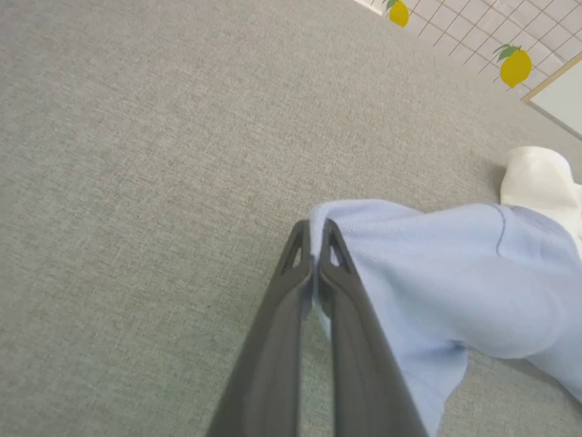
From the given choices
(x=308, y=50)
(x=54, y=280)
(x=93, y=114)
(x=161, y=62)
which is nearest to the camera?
(x=54, y=280)

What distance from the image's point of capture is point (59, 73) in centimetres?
16.8

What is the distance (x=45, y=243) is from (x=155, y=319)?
61mm

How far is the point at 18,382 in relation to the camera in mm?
119

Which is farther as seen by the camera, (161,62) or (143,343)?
(161,62)

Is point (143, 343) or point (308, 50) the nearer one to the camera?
point (143, 343)

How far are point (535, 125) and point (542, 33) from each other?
21.31 inches

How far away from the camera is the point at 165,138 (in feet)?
0.549

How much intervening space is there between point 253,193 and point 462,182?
16.1 centimetres

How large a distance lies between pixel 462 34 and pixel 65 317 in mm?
895

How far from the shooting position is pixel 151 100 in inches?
6.87

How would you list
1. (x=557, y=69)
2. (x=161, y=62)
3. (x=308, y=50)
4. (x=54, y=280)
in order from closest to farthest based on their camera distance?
(x=54, y=280) → (x=161, y=62) → (x=308, y=50) → (x=557, y=69)

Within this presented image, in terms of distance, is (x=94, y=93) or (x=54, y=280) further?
(x=94, y=93)

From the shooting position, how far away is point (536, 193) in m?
0.204

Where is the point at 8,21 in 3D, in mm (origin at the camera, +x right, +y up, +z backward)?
(-173, 120, -173)

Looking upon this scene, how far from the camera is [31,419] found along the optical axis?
4.61 inches

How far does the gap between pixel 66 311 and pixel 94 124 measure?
9.7 centimetres

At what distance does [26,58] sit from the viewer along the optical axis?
0.167 m

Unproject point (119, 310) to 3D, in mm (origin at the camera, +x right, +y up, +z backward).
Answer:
(-76, -41, -134)

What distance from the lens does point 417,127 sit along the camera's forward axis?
8.97 inches

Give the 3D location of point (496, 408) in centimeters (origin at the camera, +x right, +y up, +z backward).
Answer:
(11.8, -11.0, -16.4)

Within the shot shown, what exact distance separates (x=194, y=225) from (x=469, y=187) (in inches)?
7.81

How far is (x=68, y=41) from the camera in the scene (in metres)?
0.177
